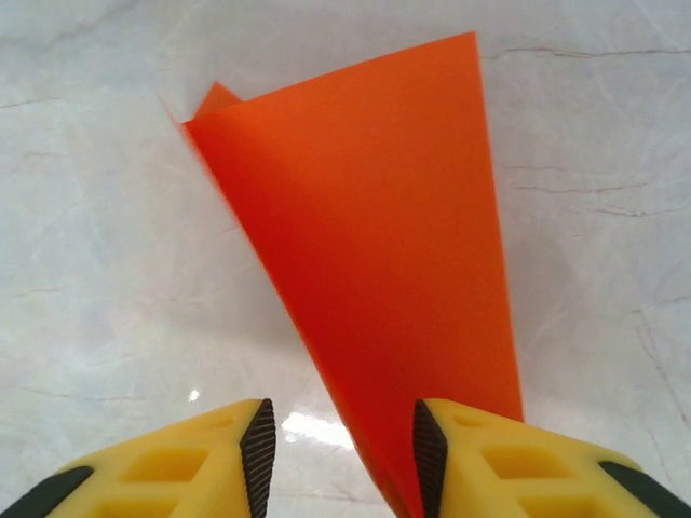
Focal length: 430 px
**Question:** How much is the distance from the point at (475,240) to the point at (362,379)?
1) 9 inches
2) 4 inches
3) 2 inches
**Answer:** 3

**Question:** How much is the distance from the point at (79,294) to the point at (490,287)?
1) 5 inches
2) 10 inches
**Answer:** 1

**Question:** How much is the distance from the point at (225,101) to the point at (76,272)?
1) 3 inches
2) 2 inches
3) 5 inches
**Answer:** 1

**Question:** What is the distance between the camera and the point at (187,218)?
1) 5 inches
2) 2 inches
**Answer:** 1

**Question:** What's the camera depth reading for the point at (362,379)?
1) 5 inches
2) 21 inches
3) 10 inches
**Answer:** 1

